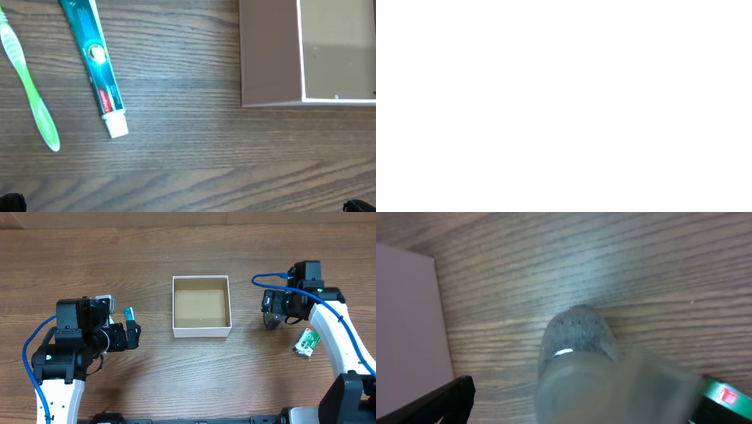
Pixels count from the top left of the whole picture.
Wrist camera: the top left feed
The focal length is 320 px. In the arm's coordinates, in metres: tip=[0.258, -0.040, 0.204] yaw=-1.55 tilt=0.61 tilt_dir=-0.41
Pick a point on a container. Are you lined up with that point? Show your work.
Container: pixel (268, 26)
Going straight down, the gripper lands at: (120, 152)
Offset right in the image ≈ 0.117 m
Offset up in the image ≈ 0.112 m
Image right, in the arm's axes = (cos(yaw), sin(yaw)) = (cos(-1.55), sin(-1.55)) = (0.021, -1.000)
Image up, in the arm's axes = (-sin(yaw), cos(yaw)) = (1.000, 0.021)
Move = offset right × image right + offset up × image up = 0.117 × (0.021, -1.000) + 0.112 × (1.000, 0.021) = (0.114, -0.115) m
New position = tip + move = (0.258, -0.040) + (0.114, -0.115) = (0.372, -0.155) m
Distance to move = √(0.114² + (-0.115)²) = 0.162 m
Lined up (within 0.02 m)? 0.162 ≥ 0.02, so no
